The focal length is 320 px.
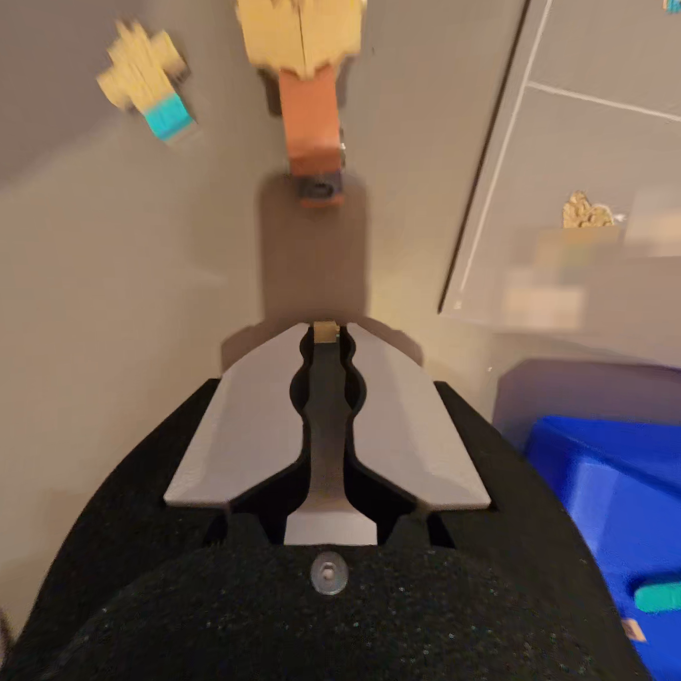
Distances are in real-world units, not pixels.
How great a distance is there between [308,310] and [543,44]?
13.7 centimetres

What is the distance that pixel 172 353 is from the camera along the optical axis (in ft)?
0.506

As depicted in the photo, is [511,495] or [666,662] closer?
[511,495]

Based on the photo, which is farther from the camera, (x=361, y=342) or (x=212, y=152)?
(x=212, y=152)

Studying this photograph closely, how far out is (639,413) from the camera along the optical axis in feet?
0.511

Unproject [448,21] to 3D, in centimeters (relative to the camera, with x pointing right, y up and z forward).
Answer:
(4.2, 12.4, 13.2)

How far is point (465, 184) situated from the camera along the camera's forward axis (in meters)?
0.141

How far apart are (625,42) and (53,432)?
30.6 cm

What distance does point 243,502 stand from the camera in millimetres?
62

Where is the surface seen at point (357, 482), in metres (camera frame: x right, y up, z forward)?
(0.004, -0.032, 0.071)

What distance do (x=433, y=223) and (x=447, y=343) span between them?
0.177 feet

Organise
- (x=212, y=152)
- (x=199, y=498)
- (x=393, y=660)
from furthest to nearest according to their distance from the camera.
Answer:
(x=212, y=152) > (x=199, y=498) > (x=393, y=660)

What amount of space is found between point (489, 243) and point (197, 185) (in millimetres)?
130

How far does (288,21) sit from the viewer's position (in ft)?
0.290

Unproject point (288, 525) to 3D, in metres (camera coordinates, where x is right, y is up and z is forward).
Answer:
(-0.028, -0.099, 0.168)

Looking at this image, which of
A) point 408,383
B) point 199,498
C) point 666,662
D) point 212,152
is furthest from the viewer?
point 666,662

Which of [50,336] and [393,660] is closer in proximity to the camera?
[393,660]

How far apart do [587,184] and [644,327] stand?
0.068 m

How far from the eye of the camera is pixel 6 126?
13.8 cm

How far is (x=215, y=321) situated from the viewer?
0.497 ft

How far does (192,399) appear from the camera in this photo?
85 mm

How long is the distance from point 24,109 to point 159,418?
148 mm

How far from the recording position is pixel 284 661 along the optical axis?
39 mm
